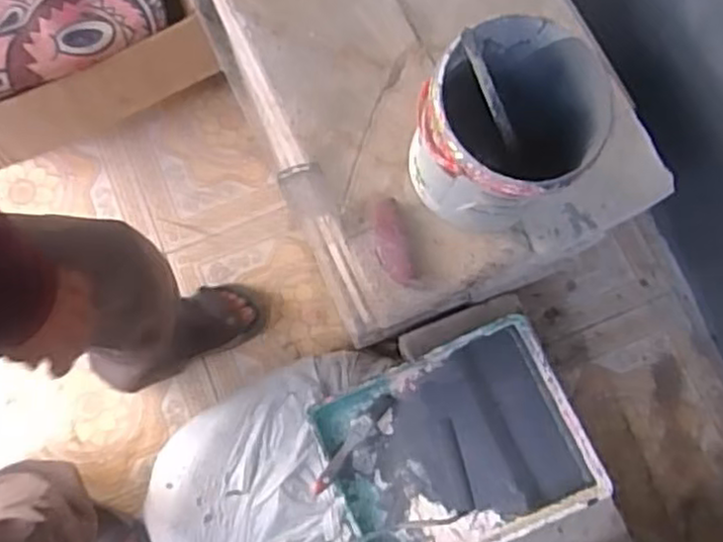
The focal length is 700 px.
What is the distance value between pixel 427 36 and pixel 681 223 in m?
0.612

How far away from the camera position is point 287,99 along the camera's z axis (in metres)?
0.864

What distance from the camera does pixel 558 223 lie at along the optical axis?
0.872 metres

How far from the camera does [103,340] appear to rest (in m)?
0.773

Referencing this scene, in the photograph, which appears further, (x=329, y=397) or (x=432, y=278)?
(x=329, y=397)

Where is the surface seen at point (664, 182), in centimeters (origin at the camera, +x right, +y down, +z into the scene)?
(37.3, -11.0, 88.0)

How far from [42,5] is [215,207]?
432 mm

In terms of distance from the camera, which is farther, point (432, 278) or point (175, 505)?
point (175, 505)

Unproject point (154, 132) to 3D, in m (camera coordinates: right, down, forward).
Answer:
(-0.390, -0.262, 1.299)

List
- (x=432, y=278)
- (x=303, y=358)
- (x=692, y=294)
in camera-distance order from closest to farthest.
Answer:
(x=432, y=278)
(x=303, y=358)
(x=692, y=294)

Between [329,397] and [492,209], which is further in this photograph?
[329,397]

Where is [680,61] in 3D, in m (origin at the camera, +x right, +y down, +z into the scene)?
(0.504, -0.331, 1.115)

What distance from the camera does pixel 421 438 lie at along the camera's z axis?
1086 mm

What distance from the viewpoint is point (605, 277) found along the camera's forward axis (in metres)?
1.292

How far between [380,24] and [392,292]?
35.5 cm

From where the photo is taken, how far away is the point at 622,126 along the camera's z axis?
2.927 feet

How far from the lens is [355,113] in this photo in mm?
865

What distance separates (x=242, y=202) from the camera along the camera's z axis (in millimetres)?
1268

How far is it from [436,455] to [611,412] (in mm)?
352

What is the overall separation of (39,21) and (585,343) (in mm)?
1047

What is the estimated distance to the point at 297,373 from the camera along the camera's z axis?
113.7 centimetres

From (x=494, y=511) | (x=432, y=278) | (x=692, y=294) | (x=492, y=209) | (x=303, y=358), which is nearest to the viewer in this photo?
(x=492, y=209)

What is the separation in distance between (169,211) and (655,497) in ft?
3.185
